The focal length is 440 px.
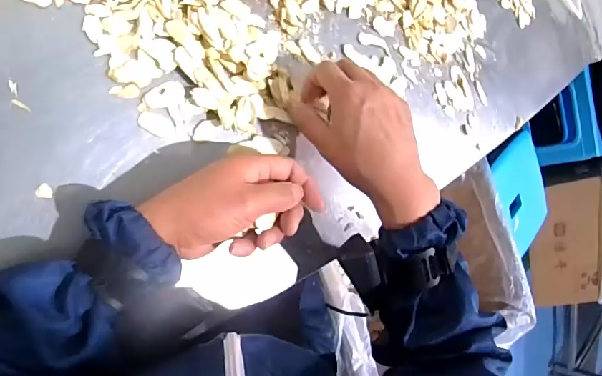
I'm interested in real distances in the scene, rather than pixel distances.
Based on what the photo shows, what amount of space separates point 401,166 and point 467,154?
0.271 m

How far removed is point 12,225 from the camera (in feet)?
0.969

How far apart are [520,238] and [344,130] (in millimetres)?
835

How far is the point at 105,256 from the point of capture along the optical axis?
288mm

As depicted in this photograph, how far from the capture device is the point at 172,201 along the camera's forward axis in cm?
30.6

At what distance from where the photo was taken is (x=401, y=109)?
371mm

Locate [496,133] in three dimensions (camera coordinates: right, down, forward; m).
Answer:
(0.300, -0.078, 0.610)

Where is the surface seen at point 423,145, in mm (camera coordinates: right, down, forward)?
(152, -49, 518)

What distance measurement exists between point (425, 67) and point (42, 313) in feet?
1.627

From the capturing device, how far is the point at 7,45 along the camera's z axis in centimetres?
29.4

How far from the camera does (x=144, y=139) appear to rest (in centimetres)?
35.3

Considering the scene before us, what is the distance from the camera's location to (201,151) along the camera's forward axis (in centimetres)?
38.2

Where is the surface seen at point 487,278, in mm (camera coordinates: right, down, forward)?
(383, 166, 805)

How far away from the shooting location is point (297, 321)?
18.61 inches

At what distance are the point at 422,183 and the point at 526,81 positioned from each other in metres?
0.488

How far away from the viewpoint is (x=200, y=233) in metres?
0.312

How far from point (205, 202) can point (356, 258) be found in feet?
0.466
